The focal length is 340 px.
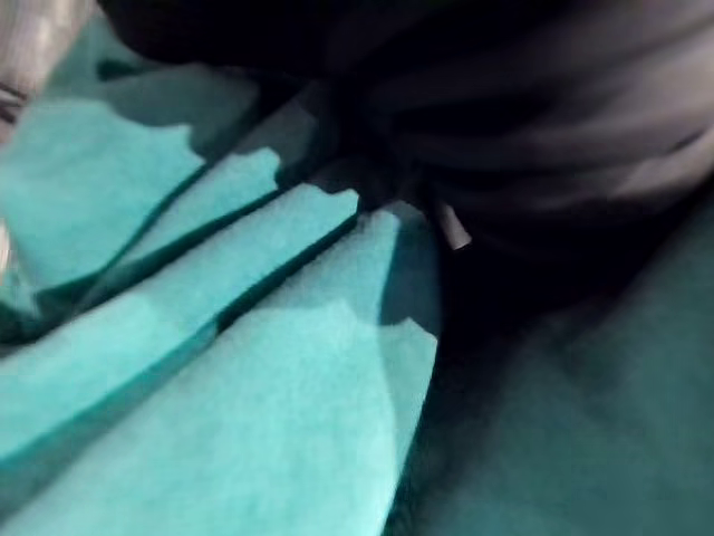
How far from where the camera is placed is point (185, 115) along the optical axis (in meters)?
0.069

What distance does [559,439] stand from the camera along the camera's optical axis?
6.9 cm

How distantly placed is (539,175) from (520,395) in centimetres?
4.8

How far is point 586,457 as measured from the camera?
6.8cm

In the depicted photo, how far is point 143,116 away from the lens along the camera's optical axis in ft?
0.227

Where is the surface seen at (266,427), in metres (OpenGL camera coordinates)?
(-0.016, -0.023, -0.054)

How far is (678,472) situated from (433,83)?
0.080 meters

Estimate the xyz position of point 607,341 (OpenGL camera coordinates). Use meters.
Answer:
(0.052, -0.013, -0.072)

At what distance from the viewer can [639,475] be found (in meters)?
0.063

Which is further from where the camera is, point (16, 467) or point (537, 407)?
point (537, 407)

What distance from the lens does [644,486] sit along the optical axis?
6.3cm

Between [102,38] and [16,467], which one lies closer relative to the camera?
[16,467]

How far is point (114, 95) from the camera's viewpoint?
0.228ft

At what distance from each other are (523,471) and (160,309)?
3.18 inches

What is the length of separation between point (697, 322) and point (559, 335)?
26 millimetres

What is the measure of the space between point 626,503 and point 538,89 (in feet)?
0.284

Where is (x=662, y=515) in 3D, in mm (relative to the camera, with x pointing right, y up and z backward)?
(65, -51, -73)

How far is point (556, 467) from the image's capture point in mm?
70

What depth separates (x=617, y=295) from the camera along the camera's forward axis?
7.3 centimetres
